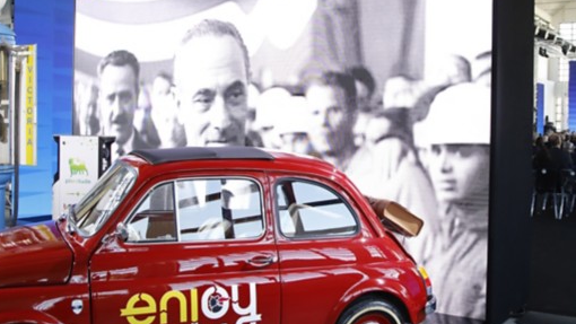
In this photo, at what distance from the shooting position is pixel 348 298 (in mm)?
3514

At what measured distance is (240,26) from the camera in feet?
19.9

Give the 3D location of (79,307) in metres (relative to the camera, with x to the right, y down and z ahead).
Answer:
(-0.90, 0.64, 3.00)

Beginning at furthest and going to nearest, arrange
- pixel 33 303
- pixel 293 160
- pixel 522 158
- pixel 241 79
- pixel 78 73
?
1. pixel 78 73
2. pixel 241 79
3. pixel 522 158
4. pixel 293 160
5. pixel 33 303

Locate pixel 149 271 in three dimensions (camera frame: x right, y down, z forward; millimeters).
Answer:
(-625, 499, 3113)

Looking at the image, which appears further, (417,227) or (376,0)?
(376,0)

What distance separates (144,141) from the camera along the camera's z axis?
6.99 m

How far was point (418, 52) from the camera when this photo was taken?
508 centimetres

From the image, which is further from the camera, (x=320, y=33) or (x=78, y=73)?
(x=78, y=73)

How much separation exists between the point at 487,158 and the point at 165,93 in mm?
3399

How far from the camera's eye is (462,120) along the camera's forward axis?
483 centimetres

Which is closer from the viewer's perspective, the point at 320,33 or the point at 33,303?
the point at 33,303

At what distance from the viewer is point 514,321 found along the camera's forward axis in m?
5.03

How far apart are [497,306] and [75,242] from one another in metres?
3.05

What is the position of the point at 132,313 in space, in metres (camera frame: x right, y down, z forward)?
(-0.69, 0.68, 3.07)

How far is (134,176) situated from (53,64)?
842 centimetres

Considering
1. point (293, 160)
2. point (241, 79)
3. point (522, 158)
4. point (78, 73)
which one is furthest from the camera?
point (78, 73)

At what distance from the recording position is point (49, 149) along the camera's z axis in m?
11.0

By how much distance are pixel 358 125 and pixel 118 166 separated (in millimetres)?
2230

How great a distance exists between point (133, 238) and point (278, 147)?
8.98ft

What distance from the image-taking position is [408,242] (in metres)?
5.14

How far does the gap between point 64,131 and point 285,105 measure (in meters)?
6.45

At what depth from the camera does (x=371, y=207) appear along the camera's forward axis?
12.7 ft
